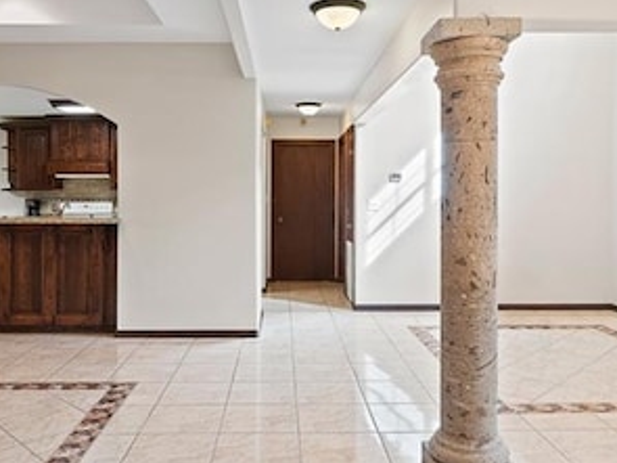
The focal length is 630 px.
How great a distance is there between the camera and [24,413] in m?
3.77

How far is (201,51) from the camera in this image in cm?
555

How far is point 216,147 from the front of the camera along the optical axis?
18.4 ft

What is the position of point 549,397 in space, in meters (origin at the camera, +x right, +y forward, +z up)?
(1.58, 4.21, -1.08)

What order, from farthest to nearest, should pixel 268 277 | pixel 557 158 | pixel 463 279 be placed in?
pixel 268 277 > pixel 557 158 > pixel 463 279

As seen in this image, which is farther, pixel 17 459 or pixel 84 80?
pixel 84 80

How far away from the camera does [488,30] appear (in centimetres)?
280

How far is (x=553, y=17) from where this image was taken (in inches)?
116

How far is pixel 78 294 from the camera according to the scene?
5.97m

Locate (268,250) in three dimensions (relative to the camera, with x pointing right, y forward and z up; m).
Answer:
(-0.65, 10.02, -0.29)

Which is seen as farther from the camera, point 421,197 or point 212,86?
point 421,197

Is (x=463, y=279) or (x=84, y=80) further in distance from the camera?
(x=84, y=80)

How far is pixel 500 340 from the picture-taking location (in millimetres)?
5858

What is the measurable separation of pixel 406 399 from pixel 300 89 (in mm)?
3971

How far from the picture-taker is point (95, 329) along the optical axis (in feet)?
19.6

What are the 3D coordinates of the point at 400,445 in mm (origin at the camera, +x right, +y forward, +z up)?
(480, 3350, -1117)

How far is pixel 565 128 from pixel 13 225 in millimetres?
6121

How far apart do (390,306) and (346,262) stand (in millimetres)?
1368

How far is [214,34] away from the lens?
5224mm

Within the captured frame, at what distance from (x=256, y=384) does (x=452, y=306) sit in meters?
1.94

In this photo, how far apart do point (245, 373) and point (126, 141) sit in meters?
2.38

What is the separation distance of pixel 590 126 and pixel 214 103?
4.54m

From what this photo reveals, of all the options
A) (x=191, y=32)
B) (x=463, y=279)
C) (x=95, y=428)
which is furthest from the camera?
(x=191, y=32)
